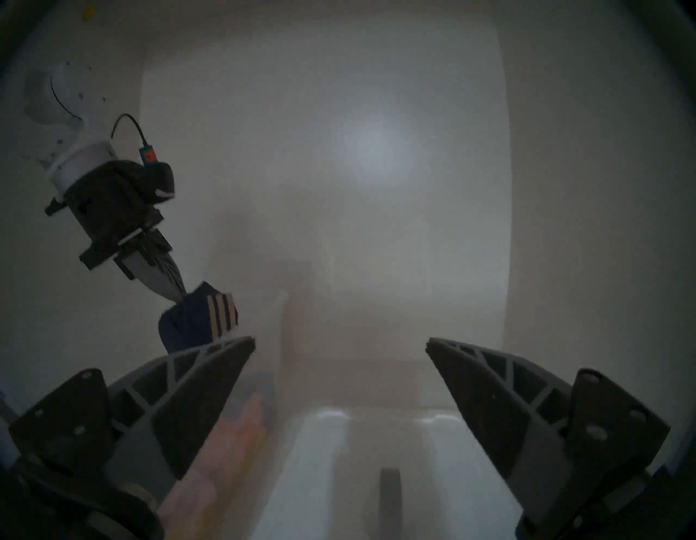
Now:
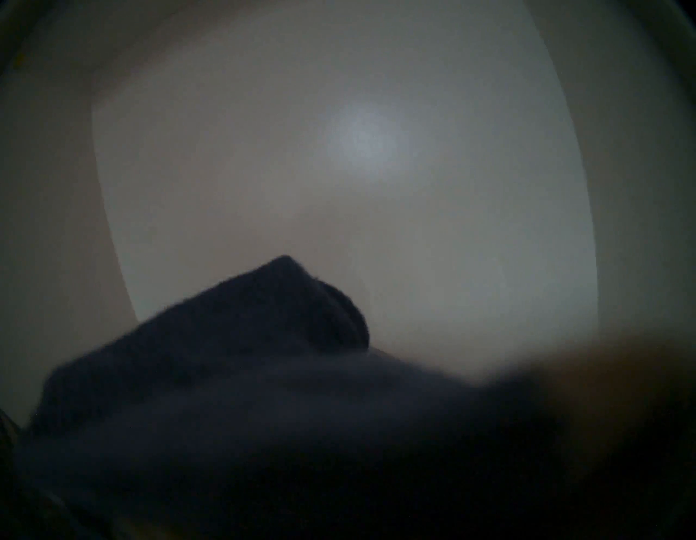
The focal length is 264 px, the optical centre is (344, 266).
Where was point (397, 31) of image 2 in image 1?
[391, 71]
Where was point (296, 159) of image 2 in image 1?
[297, 151]
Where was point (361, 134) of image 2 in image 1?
[347, 143]
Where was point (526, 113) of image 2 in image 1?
[473, 151]
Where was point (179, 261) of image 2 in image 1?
[192, 208]
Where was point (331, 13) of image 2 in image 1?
[347, 46]
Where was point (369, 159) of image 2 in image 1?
[349, 163]
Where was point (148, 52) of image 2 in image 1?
[200, 37]
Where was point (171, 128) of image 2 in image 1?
[208, 105]
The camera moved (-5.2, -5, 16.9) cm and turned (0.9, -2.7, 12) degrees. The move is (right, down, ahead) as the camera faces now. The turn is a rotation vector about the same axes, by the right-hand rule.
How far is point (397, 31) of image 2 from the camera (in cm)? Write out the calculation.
In image 1: (391, 71)
Lens distortion: too large to triangulate
Depth by eye ≈ 40.3 cm
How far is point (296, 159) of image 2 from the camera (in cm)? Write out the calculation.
In image 1: (297, 151)
Lens distortion: small
With the camera's turn undone = (297, 151) rotated by (-0.9, 2.7, -12) degrees = (288, 168)
Parallax in y = 168 - 159 = 9 px, too small to triangulate
Depth by eye ≈ 46.1 cm
